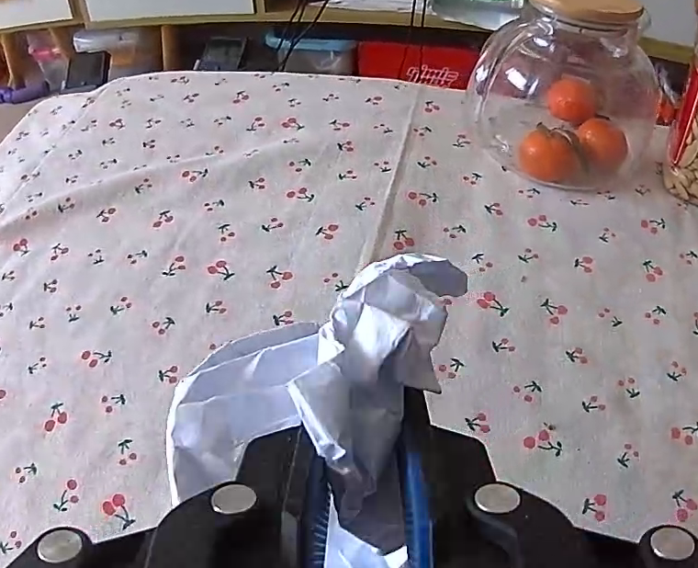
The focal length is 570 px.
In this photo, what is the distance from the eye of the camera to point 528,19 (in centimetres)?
32.7

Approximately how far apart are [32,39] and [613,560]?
1427mm

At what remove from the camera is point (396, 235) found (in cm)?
34.1

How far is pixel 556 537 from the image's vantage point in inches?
2.81

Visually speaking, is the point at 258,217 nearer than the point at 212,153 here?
Yes

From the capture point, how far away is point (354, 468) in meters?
0.095

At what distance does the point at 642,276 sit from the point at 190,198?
0.300 metres

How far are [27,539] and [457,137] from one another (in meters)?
0.383

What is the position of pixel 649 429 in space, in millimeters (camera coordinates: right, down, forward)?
(151, 75, 250)

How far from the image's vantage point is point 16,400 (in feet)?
0.898

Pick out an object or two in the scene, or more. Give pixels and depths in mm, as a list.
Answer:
- crumpled pale-blue paper ball [350, 380]: 101 mm
- cherry-print tablecloth [157, 270]: 333 mm

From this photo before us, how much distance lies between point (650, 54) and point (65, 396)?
95.4 cm

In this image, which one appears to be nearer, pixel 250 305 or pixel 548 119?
pixel 250 305

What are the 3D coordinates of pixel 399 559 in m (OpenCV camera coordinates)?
(0.010, 0.054, 0.101)

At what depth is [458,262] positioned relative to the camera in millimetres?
330

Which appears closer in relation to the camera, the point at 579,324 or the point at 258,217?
the point at 579,324

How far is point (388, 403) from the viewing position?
0.103 meters

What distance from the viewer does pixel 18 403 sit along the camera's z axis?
0.272 metres
